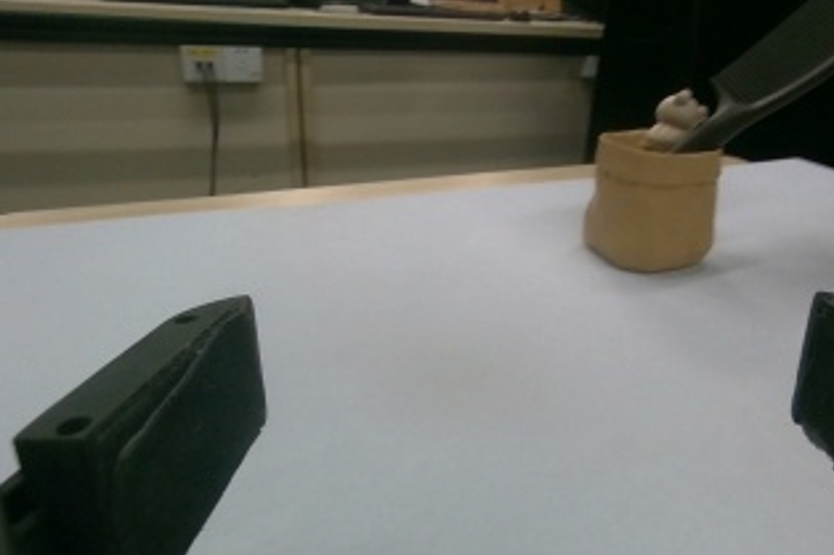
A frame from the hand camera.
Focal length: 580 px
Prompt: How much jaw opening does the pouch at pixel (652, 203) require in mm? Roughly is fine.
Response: 74mm

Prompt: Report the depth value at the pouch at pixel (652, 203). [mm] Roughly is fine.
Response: 345mm

